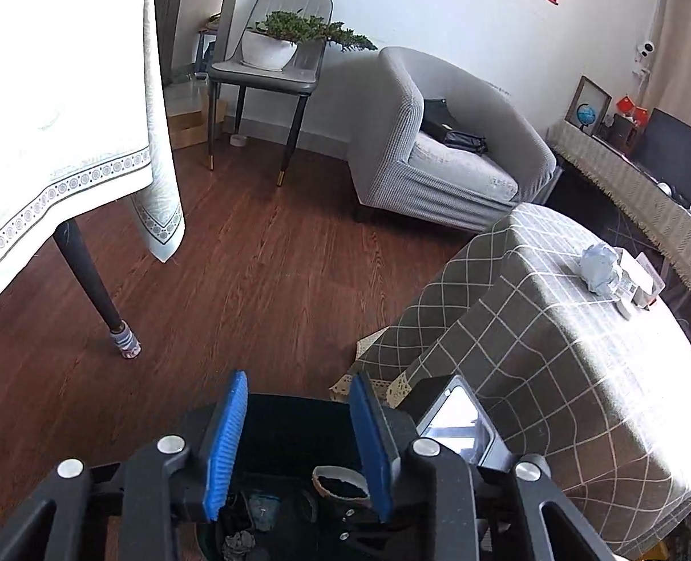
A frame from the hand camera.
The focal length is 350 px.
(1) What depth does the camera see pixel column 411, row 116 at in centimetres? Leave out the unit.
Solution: 96.6
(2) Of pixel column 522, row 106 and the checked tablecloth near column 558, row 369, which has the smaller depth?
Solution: checked tablecloth near column 558, row 369
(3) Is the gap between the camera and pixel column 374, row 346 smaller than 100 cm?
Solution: yes
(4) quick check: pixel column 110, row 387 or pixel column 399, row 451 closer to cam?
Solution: pixel column 399, row 451
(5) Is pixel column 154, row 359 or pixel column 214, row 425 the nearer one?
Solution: pixel column 214, row 425
